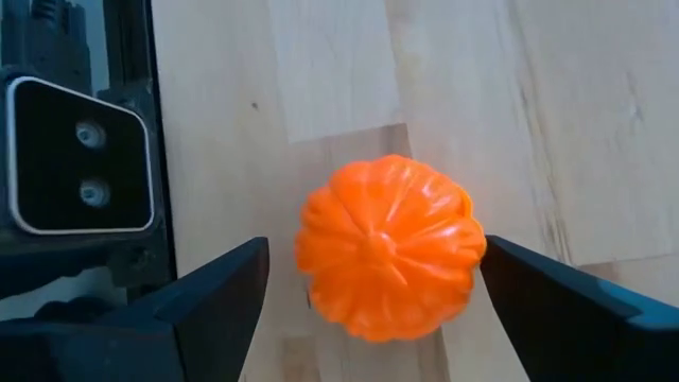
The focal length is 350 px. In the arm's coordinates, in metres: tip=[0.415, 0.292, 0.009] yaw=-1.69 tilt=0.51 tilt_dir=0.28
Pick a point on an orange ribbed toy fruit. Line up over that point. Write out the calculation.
Orange ribbed toy fruit: at (389, 244)
Spot straight below the gripper: (376, 250)
Error right in the picture ≈ 0.006 m
Error up in the picture ≈ 0.003 m
Picture right, in the arm's axes = (cos(yaw), sin(yaw)) = (cos(-1.69), sin(-1.69)) = (-0.119, -0.993)
Picture up, in the arm's axes = (-sin(yaw), cos(yaw)) = (0.993, -0.119)
Move = error right · picture right + error up · picture up = 0.006 · (-0.119, -0.993) + 0.003 · (0.993, -0.119) = (0.002, -0.006) m
Target = tip + move = (0.415, 0.292) + (0.002, -0.006) = (0.417, 0.286) m
Length of the move = √(0.002² + (-0.006)²) = 0.006 m
Lined up to begin with (within 0.02 m)? 0.006 < 0.02, so yes
